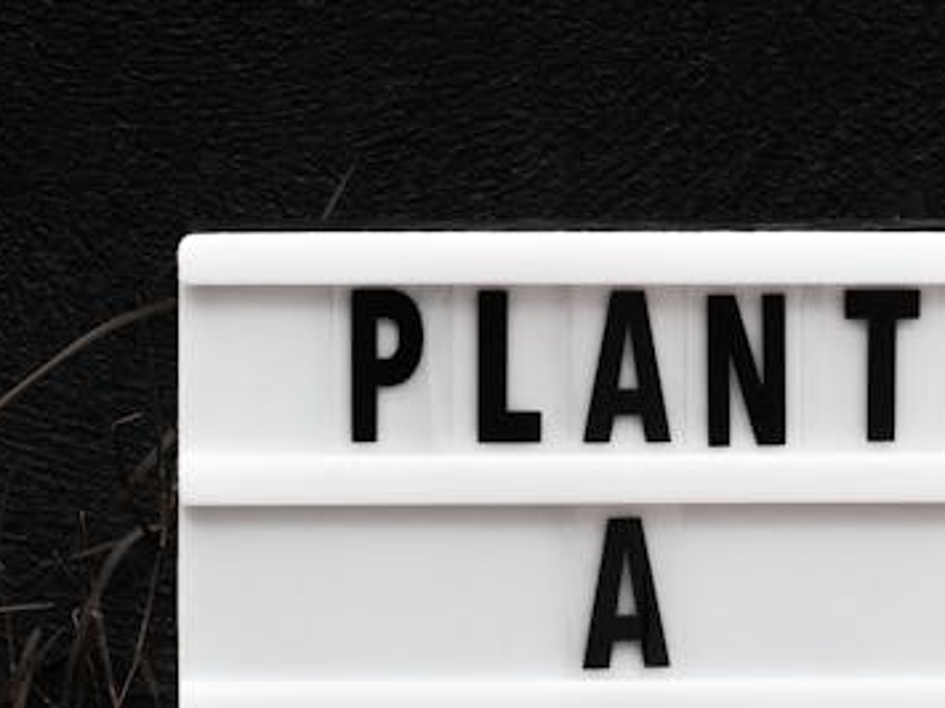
### From where this photo was taken, how far away is the white light box at pixel (650, 584) (feet)? No need to be exact.
approximately 4 feet

